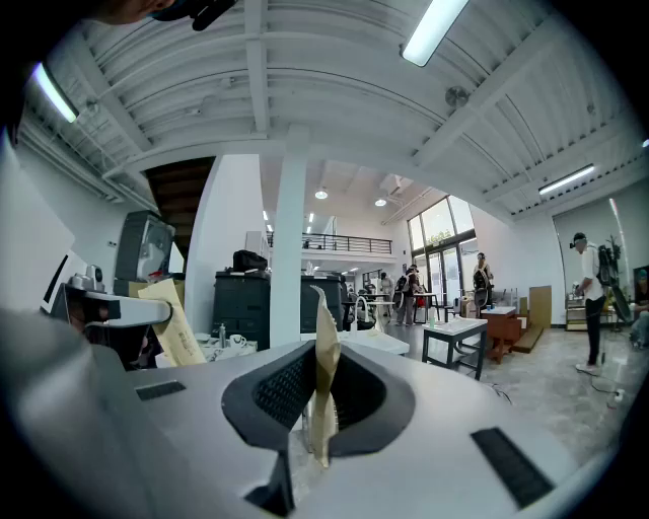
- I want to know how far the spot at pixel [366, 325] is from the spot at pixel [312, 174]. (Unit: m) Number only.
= 5.35
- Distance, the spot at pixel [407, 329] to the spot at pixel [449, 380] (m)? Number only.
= 3.47
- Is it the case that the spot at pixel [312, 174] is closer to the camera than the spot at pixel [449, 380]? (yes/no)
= no
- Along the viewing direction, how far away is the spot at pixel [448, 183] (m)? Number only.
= 1.78
